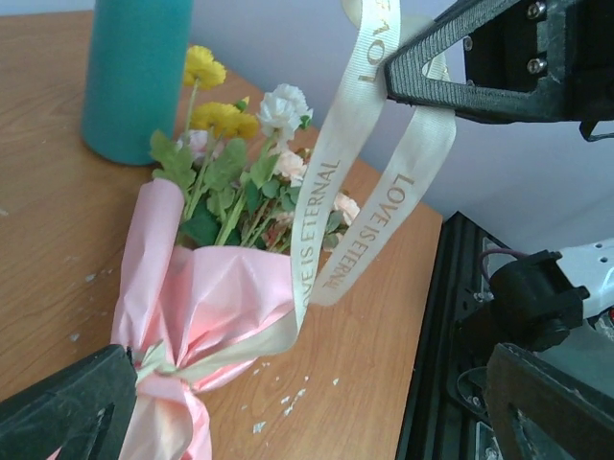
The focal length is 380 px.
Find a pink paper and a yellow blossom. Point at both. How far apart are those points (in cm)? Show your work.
Pink paper: pixel (203, 299), depth: about 26.5 cm
Yellow blossom: pixel (203, 69), depth: about 47.8 cm
Gap across the image: about 26.2 cm
Depth gap = 47.8 - 26.5 = 21.3 cm
Straight-line distance = sqrt(gap across the image^2 + depth gap^2) = sqrt(26.2^2 + 21.3^2) = 33.8 cm
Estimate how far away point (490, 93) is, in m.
0.159
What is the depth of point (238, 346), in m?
0.267
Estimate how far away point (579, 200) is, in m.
0.633
